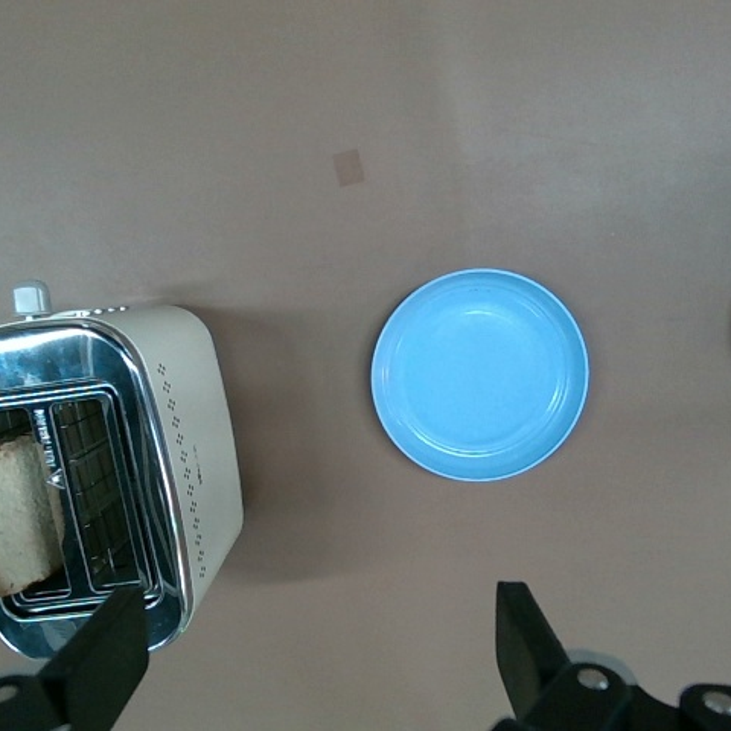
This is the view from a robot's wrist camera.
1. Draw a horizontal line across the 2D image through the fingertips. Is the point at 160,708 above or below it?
below
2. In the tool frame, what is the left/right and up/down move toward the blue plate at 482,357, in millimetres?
121 millimetres to the right, 42 millimetres up
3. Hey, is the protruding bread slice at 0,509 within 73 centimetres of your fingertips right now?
yes
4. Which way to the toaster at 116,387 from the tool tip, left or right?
left
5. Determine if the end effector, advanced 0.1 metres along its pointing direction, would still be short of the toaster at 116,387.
yes
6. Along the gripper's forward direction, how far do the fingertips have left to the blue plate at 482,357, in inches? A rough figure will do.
16 inches
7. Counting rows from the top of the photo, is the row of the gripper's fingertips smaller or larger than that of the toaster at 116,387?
larger
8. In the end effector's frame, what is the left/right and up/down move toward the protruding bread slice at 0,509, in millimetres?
227 millimetres to the left, 47 millimetres down
